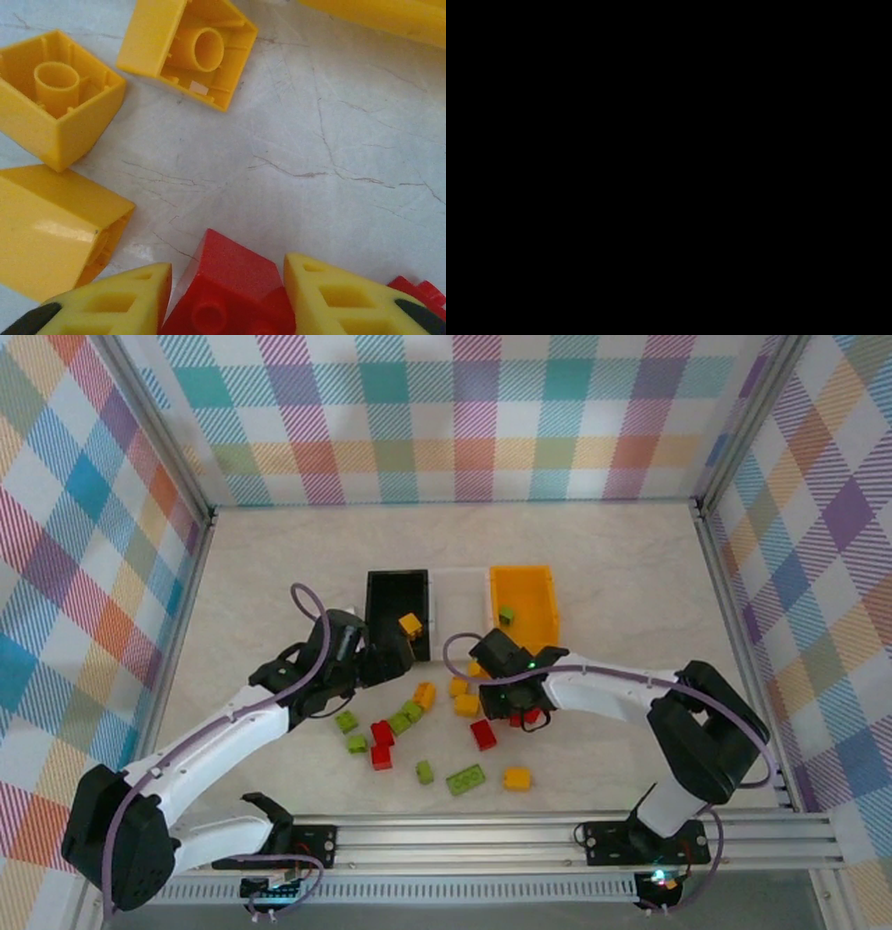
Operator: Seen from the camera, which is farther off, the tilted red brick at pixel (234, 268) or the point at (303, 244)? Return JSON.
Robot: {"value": "point at (303, 244)"}
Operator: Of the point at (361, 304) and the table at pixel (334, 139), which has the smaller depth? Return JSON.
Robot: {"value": "point at (361, 304)"}
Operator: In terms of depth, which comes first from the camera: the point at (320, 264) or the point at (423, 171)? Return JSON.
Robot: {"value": "point at (320, 264)"}
